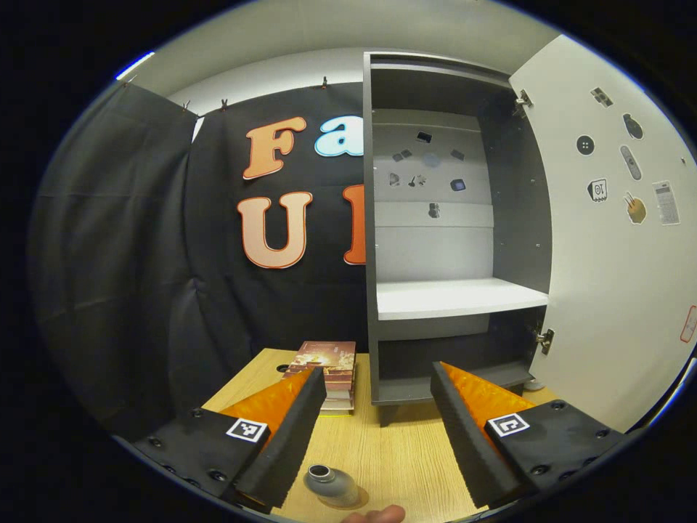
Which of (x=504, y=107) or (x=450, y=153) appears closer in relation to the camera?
(x=504, y=107)

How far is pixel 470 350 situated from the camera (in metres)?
0.50

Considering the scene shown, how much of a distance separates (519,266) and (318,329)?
0.73 m

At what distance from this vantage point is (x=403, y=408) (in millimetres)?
466

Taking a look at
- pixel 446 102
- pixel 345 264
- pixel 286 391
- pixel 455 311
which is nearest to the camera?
pixel 286 391

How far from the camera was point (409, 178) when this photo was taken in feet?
2.04

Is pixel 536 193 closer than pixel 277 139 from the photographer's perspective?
Yes

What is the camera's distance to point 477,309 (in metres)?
0.33

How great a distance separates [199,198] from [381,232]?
2.622 feet

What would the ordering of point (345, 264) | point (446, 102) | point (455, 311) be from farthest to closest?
1. point (345, 264)
2. point (446, 102)
3. point (455, 311)

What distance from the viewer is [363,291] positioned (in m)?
0.83

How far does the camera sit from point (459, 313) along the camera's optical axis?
0.33 metres

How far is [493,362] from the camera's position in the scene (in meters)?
0.42

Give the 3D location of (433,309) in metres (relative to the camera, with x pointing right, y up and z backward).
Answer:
(0.131, -0.086, -0.341)

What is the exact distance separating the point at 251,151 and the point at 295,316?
802mm

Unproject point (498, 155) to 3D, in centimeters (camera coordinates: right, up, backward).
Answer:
(41.1, 35.0, -49.9)

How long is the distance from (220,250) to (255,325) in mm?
387

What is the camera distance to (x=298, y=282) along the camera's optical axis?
33.67 inches

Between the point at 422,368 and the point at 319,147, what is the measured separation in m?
0.92

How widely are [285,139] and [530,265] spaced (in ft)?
3.26

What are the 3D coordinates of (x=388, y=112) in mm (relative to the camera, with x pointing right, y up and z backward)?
(107, 542, -597)

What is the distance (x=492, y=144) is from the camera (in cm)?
51.6

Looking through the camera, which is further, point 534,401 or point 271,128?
point 271,128
